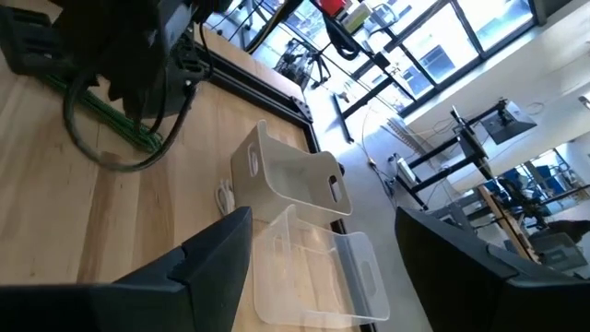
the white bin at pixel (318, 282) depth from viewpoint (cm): 48.1
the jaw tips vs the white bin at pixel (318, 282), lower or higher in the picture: higher
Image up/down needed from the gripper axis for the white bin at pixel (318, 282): down
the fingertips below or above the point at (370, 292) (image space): above
